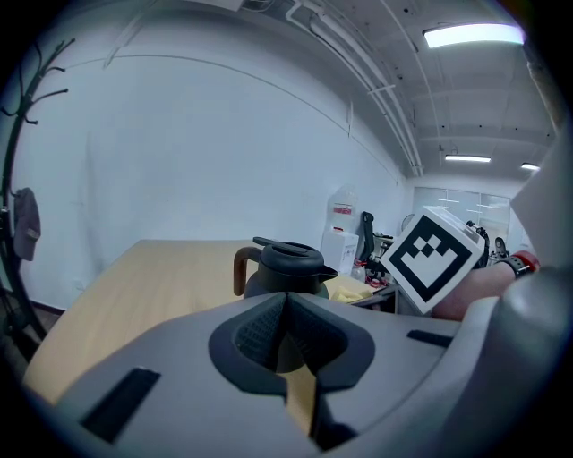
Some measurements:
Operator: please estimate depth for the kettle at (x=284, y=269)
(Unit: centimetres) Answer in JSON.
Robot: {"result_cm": 16.2}
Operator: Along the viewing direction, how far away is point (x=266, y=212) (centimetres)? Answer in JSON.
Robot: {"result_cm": 111.3}
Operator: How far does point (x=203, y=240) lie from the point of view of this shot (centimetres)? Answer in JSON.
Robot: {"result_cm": 87.3}
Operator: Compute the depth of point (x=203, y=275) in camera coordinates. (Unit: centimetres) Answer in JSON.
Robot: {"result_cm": 46.1}
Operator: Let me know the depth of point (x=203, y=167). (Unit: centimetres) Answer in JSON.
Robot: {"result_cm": 80.2}
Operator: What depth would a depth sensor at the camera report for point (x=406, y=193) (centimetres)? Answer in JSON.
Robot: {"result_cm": 334.0}
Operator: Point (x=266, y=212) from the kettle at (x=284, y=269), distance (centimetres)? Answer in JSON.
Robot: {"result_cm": 97.9}
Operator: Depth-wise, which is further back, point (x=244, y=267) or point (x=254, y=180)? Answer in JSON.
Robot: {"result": "point (x=254, y=180)"}
